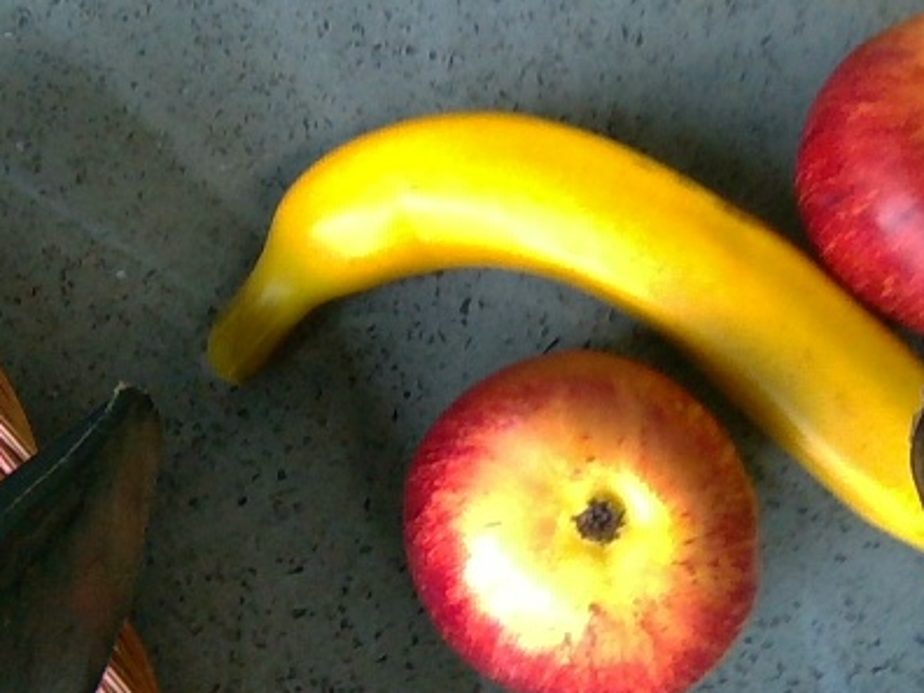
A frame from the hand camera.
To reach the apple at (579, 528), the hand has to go right.
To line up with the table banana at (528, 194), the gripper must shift right.
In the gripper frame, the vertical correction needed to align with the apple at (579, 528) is 6 cm down.
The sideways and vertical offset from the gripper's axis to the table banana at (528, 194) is 1 cm right and 3 cm down.
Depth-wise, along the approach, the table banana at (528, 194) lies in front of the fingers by 12 cm.
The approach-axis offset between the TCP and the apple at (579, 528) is 4 cm.
